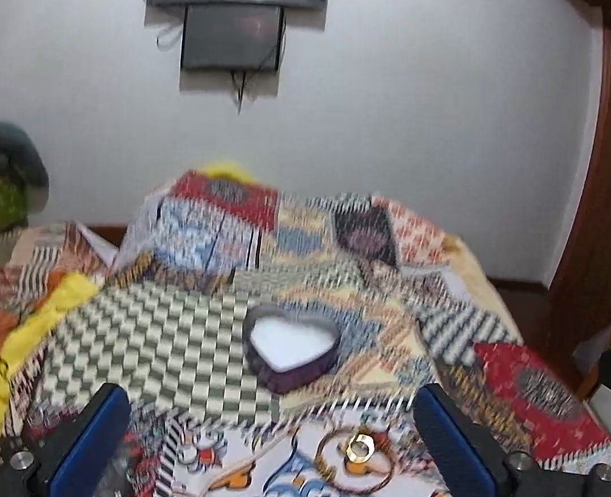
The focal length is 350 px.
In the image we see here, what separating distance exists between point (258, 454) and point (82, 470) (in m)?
0.191

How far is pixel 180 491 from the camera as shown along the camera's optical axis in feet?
0.596

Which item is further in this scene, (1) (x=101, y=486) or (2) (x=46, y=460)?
(1) (x=101, y=486)

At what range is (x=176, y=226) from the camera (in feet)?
1.983

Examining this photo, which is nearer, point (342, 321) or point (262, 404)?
point (262, 404)

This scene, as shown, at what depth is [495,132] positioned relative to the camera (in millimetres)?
1538

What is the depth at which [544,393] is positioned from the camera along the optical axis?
0.333 m

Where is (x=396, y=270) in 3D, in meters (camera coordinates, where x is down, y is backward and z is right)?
(0.043, -0.732, 0.197)

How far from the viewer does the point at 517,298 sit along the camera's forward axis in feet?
6.241

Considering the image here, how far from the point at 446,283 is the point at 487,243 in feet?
4.490

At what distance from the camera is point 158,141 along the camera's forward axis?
1.375 meters

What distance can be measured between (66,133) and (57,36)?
495 millimetres

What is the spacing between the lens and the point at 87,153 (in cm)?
132.6

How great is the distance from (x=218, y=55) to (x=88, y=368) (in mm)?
1288

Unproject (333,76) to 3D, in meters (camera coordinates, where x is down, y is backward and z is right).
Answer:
(-0.738, -1.367, 0.134)

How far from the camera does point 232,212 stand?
72.2 centimetres

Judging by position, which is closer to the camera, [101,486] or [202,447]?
[101,486]
